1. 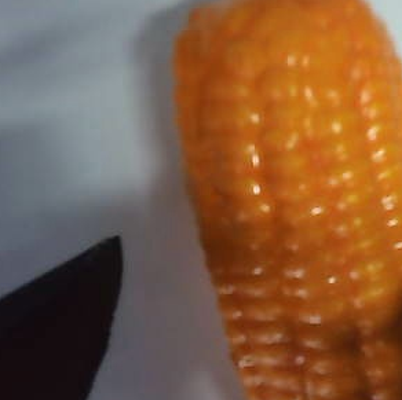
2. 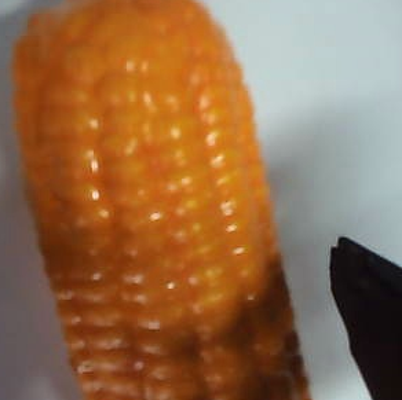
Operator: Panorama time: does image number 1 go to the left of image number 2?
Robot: yes
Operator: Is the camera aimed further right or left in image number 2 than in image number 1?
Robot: right
